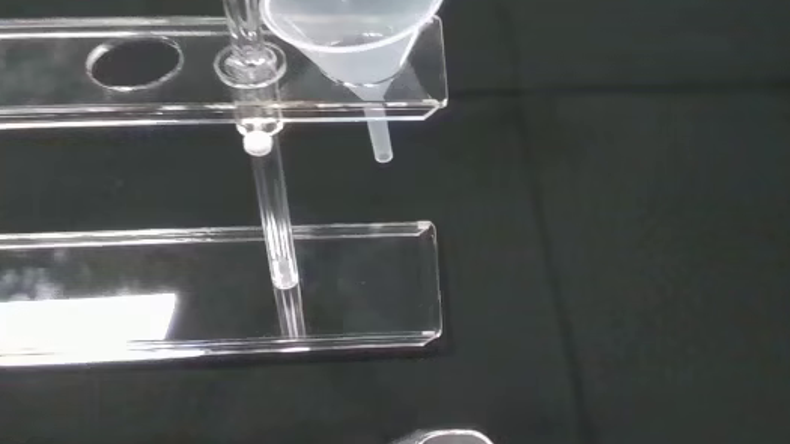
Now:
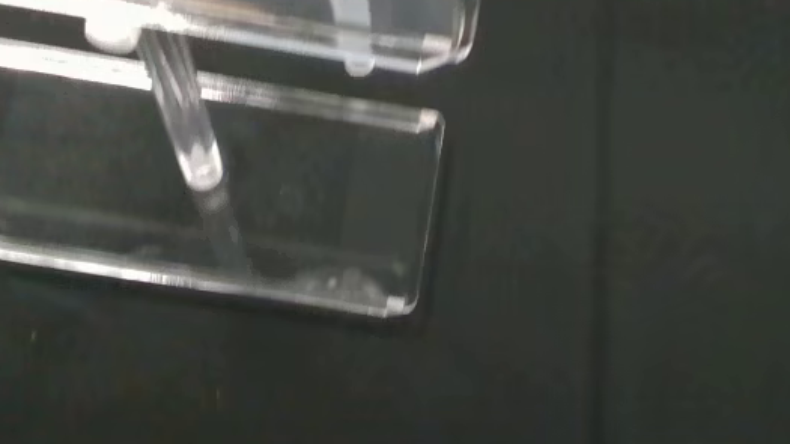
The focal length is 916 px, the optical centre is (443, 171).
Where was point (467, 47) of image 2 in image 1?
[445, 99]
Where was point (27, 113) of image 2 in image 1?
[162, 270]
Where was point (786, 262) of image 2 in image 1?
[677, 267]
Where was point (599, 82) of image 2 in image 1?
[530, 187]
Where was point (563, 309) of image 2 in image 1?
[539, 319]
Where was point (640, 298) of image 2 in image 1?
[587, 304]
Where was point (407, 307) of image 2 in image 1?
[436, 334]
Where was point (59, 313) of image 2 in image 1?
[209, 379]
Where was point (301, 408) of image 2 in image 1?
[381, 405]
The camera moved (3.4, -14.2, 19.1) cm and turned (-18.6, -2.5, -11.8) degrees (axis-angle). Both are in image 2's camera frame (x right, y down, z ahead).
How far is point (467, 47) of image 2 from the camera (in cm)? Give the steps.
Match in image 1: (445, 99)
Lens distortion: small
Without the rotation = (445, 99) rotated by (18.6, 2.5, 11.8) degrees = (535, -211)
Disparity in y = -211 − 47 = -258 px
Pixels from centre = -211 − 171 = -382 px
Depth = (focal length × move down − pixels from centre × move ahead) ÷ disparity = (916 × (-14.2) − (-382) × 19.1) ÷ (-258) = (-13007.2 − (-7296.2)) ÷ (-258) = -5711 ÷ (-258) = 22.1 cm
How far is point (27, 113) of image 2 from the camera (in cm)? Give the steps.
Match in image 1: (162, 270)
Lens distortion: small
Without the rotation = (162, 270) rotated by (18.6, 2.5, 11.8) degrees = (215, -86)
Disparity in y = -86 − 113 = -199 px
Pixels from centre = -86 − 171 = -257 px
Depth = (focal length × move down − pixels from centre × move ahead) ÷ disparity = (916 × (-14.2) − (-257) × 19.1) ÷ (-199) = (-13007.2 − (-4908.7)) ÷ (-199) = -8098.5 ÷ (-199) = 40.7 cm
